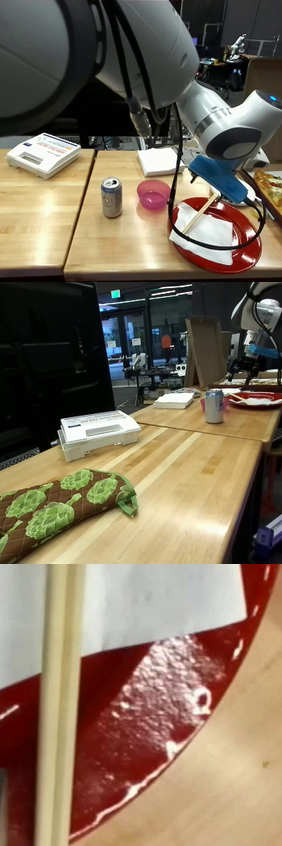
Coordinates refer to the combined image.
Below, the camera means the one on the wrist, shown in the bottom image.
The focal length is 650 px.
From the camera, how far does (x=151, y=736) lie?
233 mm

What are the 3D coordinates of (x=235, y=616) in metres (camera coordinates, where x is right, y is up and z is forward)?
(0.031, 0.029, 0.221)

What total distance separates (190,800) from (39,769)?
0.095 m

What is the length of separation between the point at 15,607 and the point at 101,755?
61mm

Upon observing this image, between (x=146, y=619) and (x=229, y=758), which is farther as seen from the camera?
(x=229, y=758)

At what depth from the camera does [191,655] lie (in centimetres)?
22.7

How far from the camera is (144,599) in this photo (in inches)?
8.59

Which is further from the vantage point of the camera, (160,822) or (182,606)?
(160,822)

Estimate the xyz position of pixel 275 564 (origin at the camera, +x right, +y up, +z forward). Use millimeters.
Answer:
(43, 45, 217)

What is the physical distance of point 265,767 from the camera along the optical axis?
0.297 meters

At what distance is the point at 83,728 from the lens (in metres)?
0.230

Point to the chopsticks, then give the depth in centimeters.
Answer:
[62,634], 20.7 centimeters

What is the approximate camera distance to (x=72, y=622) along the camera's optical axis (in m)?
0.207

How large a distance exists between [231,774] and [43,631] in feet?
0.380

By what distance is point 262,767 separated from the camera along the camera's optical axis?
29.5 centimetres

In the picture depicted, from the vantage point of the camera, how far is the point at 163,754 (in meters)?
0.236

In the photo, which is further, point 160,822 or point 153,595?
point 160,822

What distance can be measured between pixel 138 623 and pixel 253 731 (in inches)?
3.50
